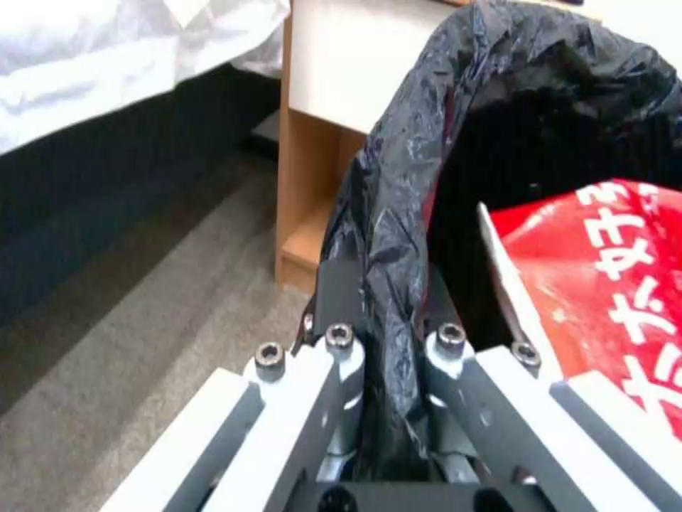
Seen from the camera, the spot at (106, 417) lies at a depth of 49 cm.
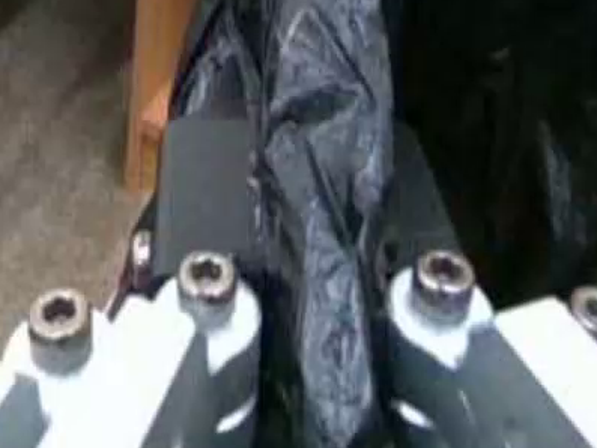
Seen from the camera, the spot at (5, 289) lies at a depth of 60 cm.
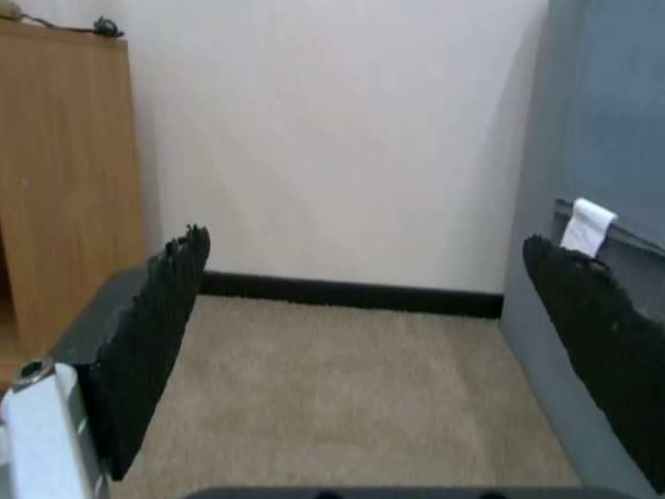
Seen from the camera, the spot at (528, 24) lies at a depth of 77 cm.
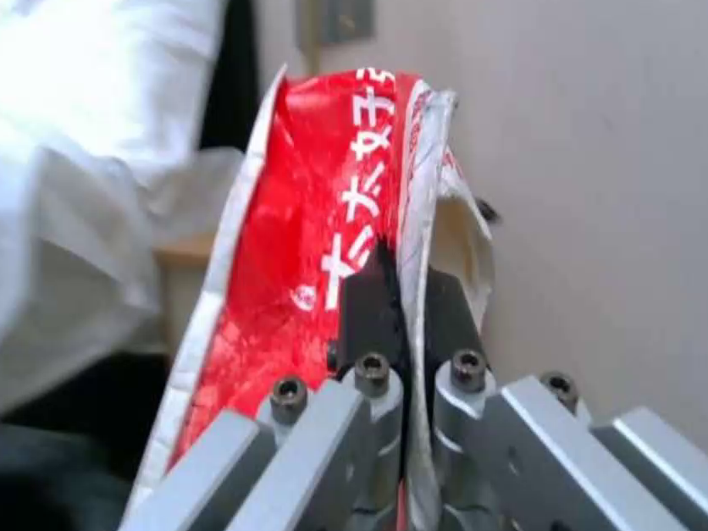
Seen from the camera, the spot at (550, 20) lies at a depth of 66 cm.
